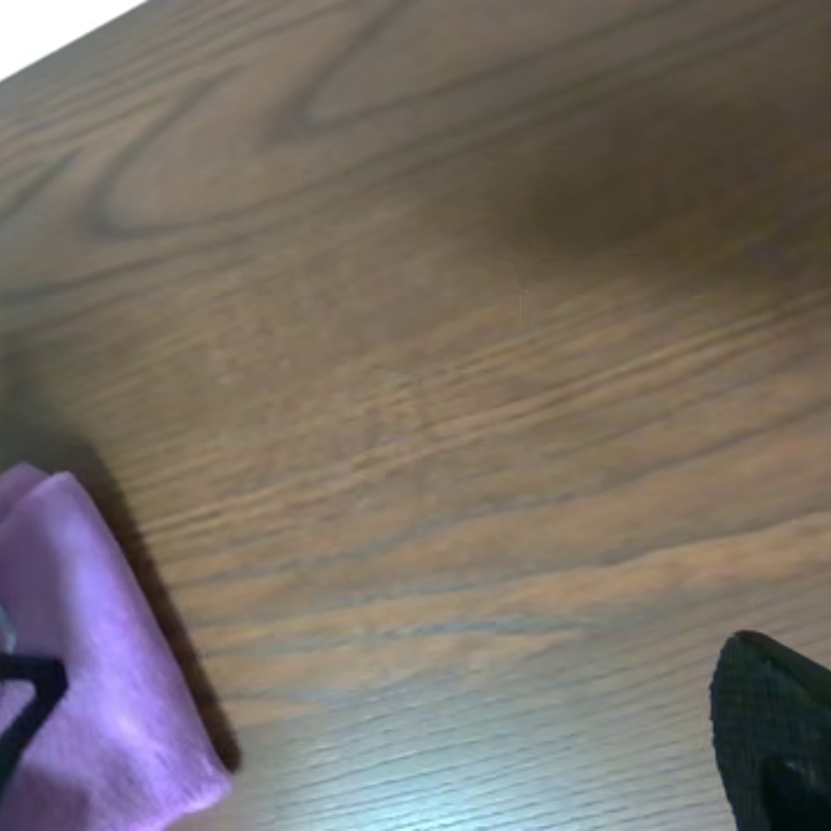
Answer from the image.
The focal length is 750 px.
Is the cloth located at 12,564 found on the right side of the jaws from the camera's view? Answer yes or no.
no

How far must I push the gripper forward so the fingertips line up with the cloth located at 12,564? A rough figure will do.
19 centimetres

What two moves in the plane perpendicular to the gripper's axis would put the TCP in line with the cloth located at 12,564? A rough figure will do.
left: 14 centimetres, then down: 12 centimetres

